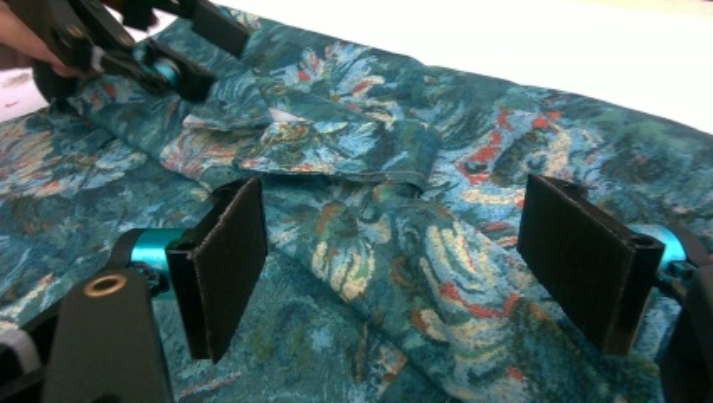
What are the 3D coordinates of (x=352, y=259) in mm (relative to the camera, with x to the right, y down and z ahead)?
(-2, 26, 163)

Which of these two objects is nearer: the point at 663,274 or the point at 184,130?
the point at 663,274

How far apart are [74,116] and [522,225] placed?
0.344m

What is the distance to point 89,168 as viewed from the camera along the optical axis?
9.86 inches

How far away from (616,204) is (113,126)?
321 millimetres

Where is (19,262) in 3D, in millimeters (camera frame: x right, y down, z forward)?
(-189, 35, 204)

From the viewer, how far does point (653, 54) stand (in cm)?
24.2

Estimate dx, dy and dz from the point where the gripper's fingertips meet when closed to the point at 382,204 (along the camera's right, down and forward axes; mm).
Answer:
(4, -5, 65)

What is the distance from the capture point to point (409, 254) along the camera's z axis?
15.5 centimetres

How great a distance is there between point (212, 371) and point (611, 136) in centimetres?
21.3

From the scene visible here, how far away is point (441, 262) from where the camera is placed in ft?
0.470

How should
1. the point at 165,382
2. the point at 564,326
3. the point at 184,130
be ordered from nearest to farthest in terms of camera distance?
the point at 165,382 < the point at 564,326 < the point at 184,130

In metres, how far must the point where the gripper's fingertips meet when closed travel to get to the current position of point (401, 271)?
0.050

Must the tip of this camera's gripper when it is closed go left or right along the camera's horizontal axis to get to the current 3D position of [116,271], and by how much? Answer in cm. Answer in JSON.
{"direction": "left", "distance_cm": 5.3}

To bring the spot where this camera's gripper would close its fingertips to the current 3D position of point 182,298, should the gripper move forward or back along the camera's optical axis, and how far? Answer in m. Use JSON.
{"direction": "back", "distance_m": 0.041}

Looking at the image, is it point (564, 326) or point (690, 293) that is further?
point (564, 326)

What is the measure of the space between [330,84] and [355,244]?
143 mm

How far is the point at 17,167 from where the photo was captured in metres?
0.264

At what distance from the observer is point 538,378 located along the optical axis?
4.71 inches

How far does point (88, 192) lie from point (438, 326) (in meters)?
0.230

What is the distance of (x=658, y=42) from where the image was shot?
0.249 metres

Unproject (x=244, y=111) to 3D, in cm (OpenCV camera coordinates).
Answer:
(-7.7, -6.2, 25.1)

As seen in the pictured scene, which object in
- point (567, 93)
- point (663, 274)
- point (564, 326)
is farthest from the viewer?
point (567, 93)

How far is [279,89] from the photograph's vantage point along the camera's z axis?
0.879 feet

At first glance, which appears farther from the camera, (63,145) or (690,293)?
(63,145)

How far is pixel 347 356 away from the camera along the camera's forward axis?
0.144 meters

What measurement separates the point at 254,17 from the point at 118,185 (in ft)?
0.670
